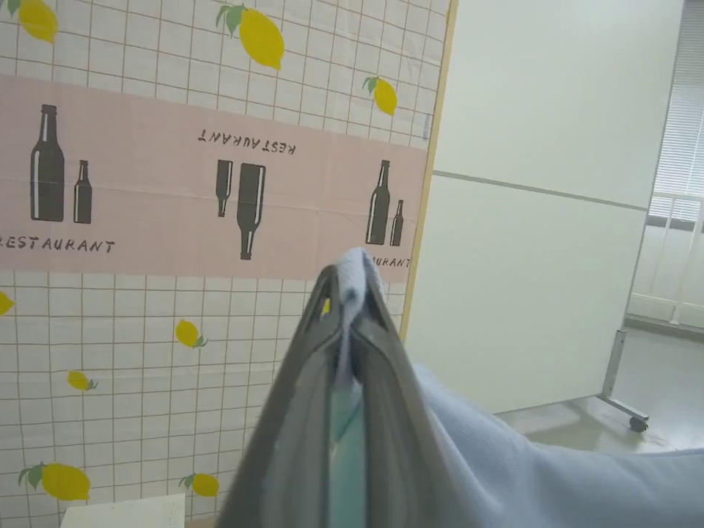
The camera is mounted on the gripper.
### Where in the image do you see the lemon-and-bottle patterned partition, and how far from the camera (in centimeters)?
(83, 219), 57.1 centimeters

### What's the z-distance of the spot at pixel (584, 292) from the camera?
136.9 centimeters

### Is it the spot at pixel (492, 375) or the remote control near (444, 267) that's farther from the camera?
I can't see the remote control here.

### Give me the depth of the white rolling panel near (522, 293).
125.1 centimeters

